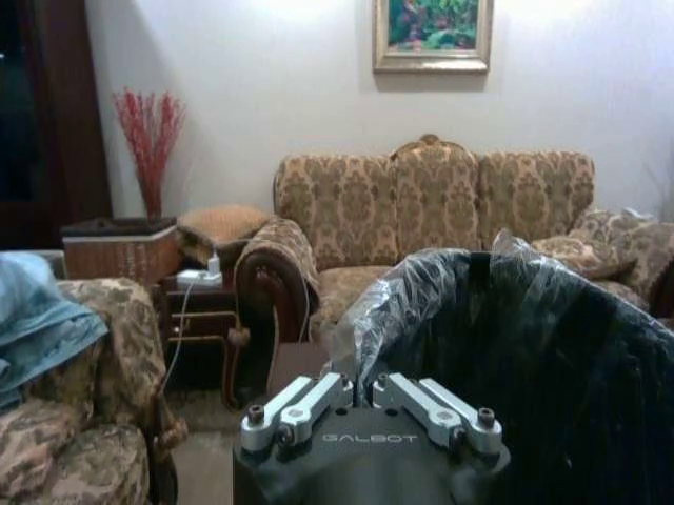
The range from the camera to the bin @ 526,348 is 0.25 m.
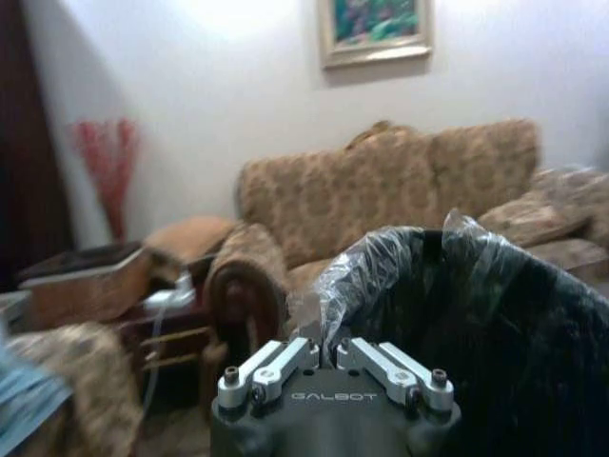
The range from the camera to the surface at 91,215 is 2.03 m.
